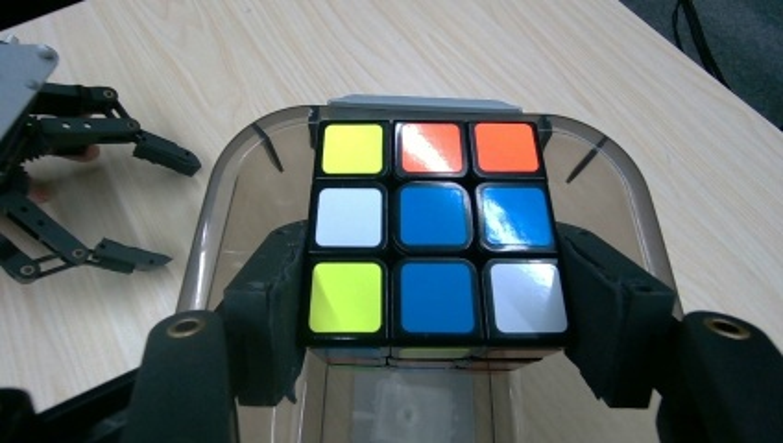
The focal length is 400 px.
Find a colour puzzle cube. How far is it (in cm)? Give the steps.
Position in the image: (433, 287)
Edges: (308, 238), (556, 248)
Span in the image = sqrt((556 - 308)^2 + (248 - 238)^2) = 248 px
Real span: about 5.5 cm
Depth = focal length * real span / span in the image = 400 * 5.5 / 248 = 8.9 cm
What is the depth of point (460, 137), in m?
0.101
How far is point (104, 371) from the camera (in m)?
0.241
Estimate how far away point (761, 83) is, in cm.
115.5
